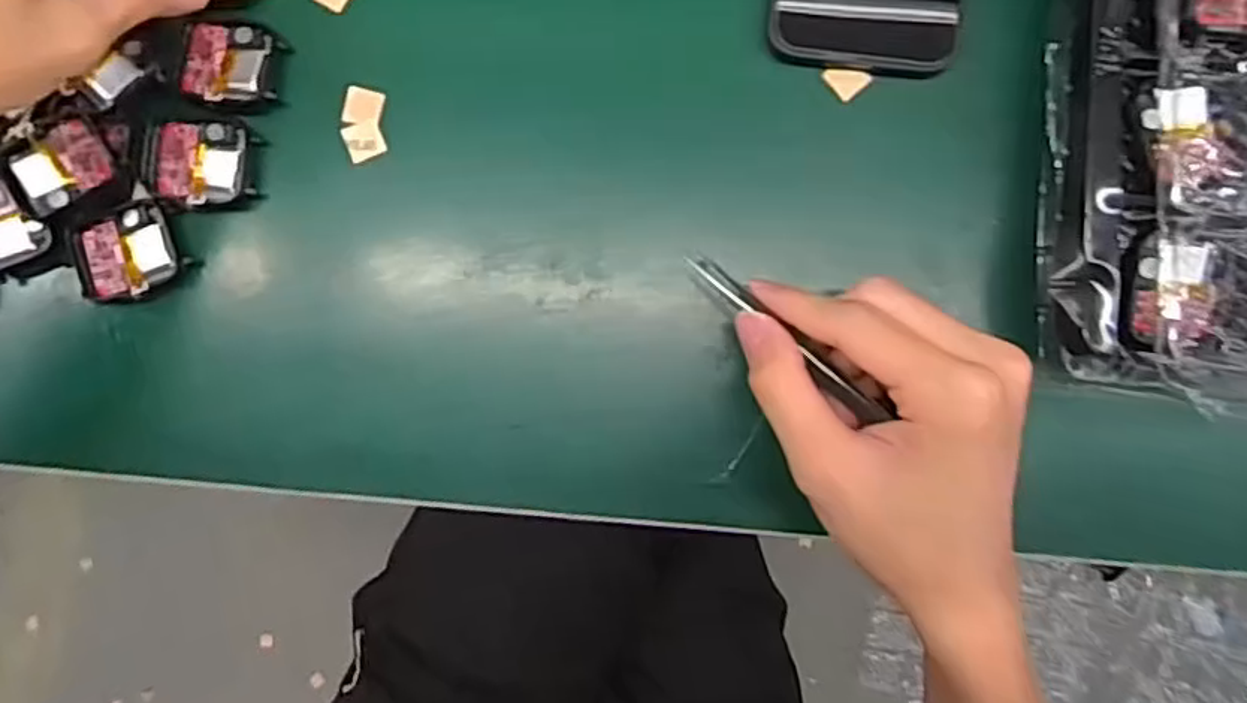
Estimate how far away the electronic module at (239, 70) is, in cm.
36.2
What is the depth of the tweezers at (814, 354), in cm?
33.8
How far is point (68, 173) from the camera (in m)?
0.351
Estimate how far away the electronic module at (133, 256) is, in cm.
36.4
